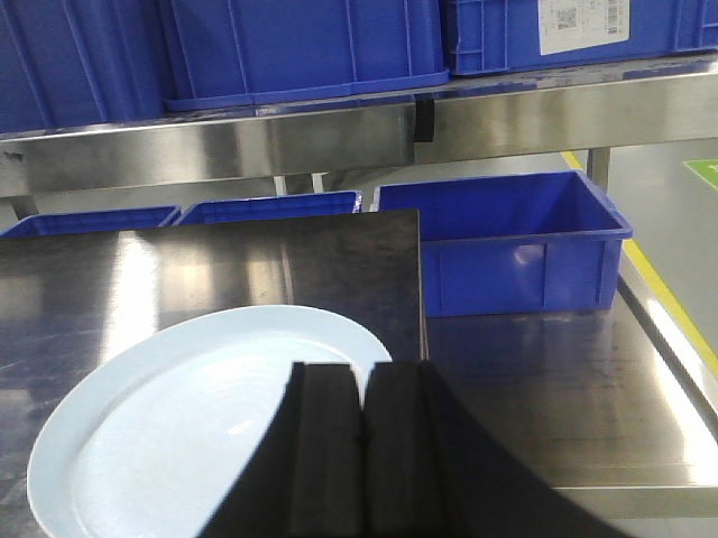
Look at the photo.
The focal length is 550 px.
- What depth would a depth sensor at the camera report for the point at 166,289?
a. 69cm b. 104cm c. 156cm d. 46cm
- d
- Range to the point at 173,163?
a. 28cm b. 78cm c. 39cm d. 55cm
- d
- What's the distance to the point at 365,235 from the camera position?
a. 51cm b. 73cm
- a
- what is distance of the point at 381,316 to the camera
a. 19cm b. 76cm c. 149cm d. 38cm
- d
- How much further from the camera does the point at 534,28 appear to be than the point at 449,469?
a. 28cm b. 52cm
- b
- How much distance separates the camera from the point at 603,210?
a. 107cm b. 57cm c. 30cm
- a
